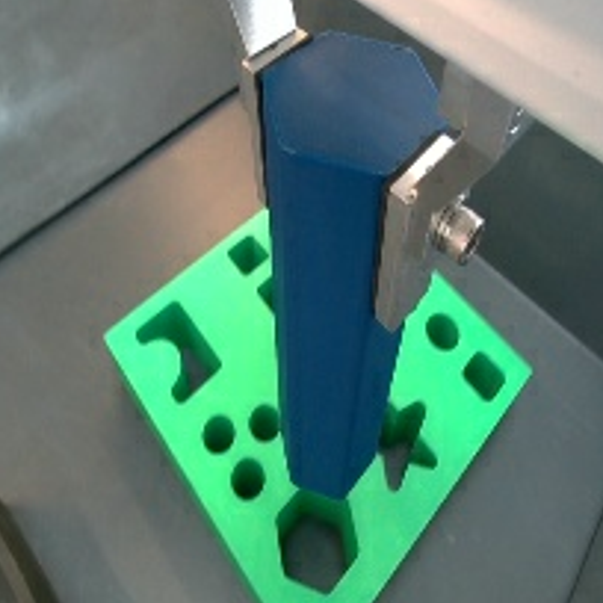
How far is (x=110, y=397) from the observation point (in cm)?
37.7

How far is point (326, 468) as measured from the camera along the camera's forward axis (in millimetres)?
202

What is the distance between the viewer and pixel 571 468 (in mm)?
361

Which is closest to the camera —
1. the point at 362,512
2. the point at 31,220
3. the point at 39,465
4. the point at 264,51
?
the point at 264,51

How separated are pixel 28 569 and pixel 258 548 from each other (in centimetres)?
14.2

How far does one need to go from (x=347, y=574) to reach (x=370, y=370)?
151 mm

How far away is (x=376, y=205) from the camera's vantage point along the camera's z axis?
117 millimetres

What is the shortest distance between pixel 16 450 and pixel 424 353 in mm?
317

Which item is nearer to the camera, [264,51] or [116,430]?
[264,51]

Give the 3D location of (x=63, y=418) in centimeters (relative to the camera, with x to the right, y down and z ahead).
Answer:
(-18.9, 7.0, 36.8)

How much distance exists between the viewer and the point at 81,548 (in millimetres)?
323

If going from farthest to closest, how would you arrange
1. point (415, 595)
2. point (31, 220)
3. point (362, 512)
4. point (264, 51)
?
point (31, 220) > point (415, 595) > point (362, 512) > point (264, 51)

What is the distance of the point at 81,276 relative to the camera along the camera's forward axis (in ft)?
1.420

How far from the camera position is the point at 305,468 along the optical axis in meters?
0.209

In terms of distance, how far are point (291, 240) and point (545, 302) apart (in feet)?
1.247

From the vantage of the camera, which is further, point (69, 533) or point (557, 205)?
point (557, 205)

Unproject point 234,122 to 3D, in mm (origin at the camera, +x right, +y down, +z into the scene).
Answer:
(-77, -155, 543)

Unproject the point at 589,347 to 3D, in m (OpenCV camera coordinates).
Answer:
(0.267, 0.032, 0.415)

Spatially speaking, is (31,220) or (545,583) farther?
(31,220)

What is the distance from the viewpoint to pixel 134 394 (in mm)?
337

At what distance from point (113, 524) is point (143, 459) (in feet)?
0.131

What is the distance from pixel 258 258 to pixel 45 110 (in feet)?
0.800

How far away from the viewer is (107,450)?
0.356m
